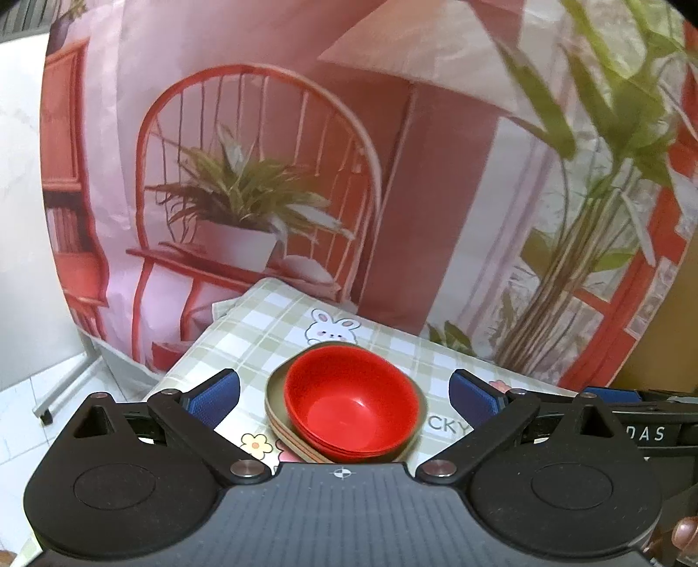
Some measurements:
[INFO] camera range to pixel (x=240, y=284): 58 cm
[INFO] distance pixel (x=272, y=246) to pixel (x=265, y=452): 33 cm
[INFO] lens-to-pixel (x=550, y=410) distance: 8 cm
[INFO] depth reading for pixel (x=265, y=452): 28 cm
